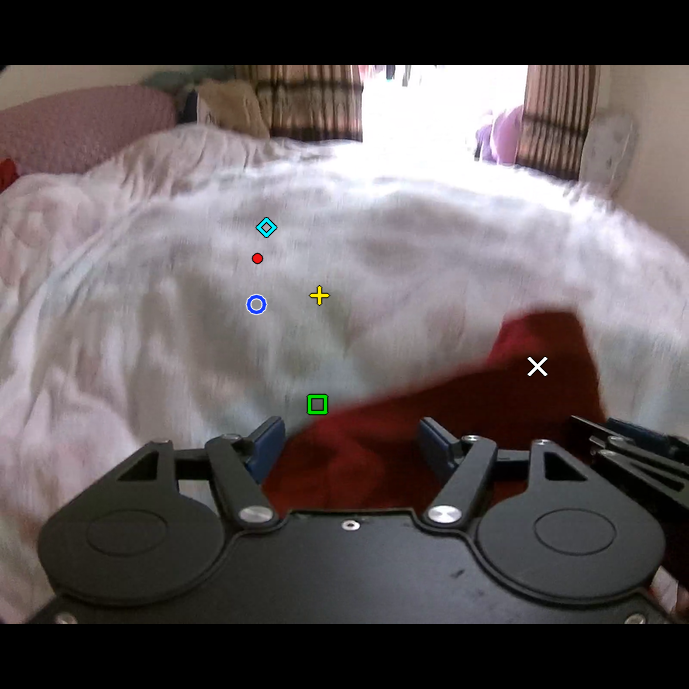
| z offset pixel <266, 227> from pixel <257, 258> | 76 millimeters |
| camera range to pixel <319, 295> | 270 millimeters |
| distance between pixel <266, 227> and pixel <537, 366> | 363 millimeters |
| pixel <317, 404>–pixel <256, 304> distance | 115 millimeters |
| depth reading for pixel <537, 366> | 159 millimeters |
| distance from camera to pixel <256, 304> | 259 millimeters |
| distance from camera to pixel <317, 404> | 187 millimeters |
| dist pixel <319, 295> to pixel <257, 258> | 102 millimeters |
